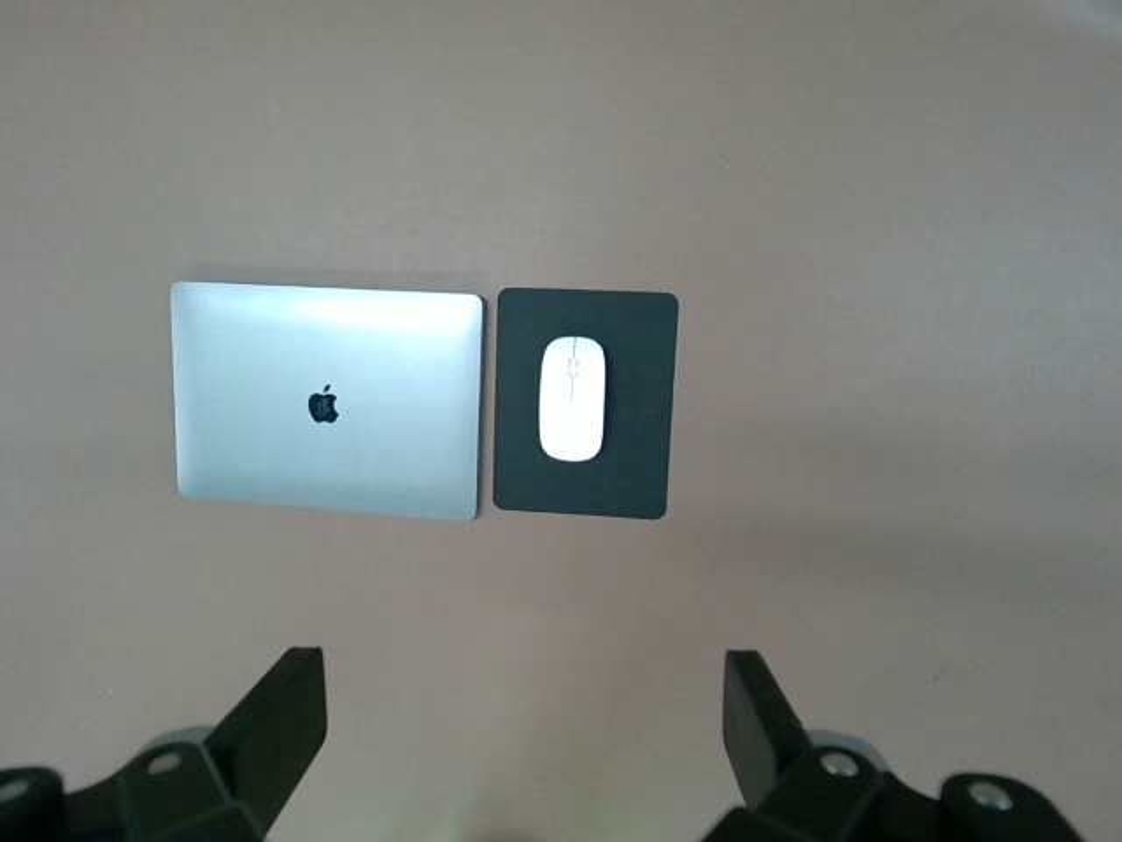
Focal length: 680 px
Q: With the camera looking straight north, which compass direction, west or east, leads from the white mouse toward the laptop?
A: west
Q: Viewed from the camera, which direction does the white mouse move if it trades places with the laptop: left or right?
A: left
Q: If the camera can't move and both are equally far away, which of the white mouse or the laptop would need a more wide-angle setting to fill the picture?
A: the laptop
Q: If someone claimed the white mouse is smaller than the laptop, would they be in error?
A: no
